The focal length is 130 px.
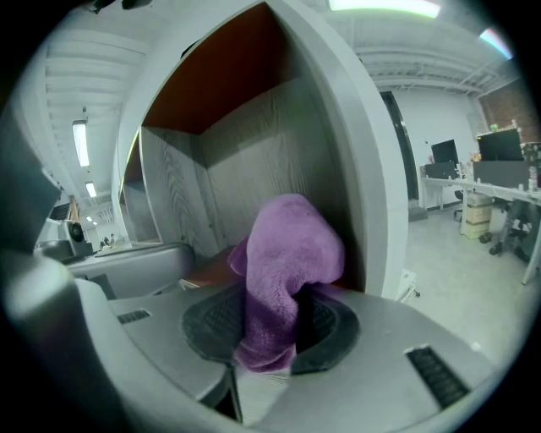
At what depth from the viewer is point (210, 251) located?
24.1 centimetres

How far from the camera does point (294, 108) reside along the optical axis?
0.530 ft

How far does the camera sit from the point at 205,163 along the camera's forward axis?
260 millimetres

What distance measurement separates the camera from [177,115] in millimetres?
156

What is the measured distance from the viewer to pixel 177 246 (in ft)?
0.276

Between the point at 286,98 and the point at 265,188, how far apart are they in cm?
15.4

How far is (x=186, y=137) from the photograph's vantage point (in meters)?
0.217

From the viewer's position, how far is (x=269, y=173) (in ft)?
0.680

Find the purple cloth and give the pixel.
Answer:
(286, 263)

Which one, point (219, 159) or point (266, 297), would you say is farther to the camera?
point (219, 159)

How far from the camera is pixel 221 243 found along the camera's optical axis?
274mm

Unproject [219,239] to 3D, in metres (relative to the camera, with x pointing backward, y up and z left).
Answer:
(-0.269, -0.060, 0.115)

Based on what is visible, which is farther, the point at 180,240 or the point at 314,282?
the point at 180,240

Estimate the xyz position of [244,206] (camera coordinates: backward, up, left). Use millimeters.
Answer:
(-245, 12, 51)

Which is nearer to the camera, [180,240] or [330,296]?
[330,296]

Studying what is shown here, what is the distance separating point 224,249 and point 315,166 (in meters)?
0.252

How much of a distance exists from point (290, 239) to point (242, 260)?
0.163 feet

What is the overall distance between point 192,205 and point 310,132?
240 millimetres
